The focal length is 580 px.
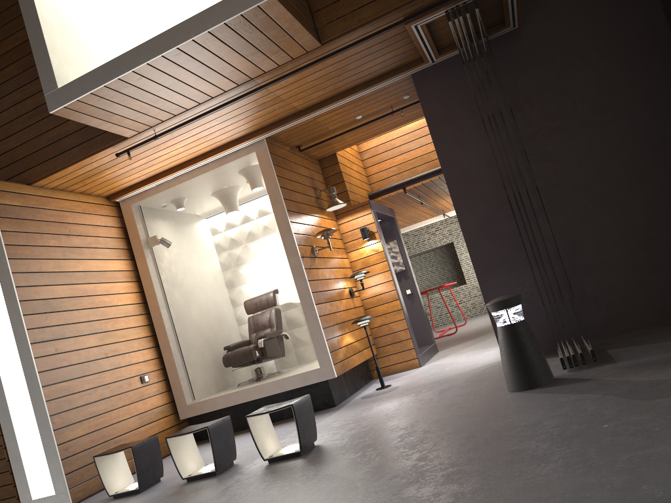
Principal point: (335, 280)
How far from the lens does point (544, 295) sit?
219 inches

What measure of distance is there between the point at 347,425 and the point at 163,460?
244cm

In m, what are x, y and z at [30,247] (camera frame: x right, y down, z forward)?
(-2.91, -0.31, 5.54)

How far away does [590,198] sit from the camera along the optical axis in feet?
17.7

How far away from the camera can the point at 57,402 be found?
17.3ft

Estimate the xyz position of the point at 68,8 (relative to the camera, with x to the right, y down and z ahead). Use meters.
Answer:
(-2.24, -2.28, 4.88)

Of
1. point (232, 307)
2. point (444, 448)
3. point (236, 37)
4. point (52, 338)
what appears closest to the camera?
point (444, 448)

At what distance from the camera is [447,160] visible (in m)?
5.82

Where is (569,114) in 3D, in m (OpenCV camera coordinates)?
(2.20, -1.56, 5.44)

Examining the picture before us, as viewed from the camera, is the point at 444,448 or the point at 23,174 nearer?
the point at 444,448

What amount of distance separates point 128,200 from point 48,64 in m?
2.54

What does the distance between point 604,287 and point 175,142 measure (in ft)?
14.3

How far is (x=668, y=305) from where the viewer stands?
5.22m

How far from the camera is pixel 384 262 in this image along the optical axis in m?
7.68

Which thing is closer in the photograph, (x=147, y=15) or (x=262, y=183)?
(x=147, y=15)

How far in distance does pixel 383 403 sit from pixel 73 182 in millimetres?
3905

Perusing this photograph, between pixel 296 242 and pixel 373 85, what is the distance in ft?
5.86

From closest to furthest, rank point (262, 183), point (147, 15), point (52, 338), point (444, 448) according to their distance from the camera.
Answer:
1. point (444, 448)
2. point (52, 338)
3. point (147, 15)
4. point (262, 183)

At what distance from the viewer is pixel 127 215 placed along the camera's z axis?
6908mm

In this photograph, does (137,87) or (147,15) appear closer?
(137,87)

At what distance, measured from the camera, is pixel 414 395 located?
5504mm

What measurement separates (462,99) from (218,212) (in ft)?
12.9

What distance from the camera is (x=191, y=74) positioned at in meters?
4.56
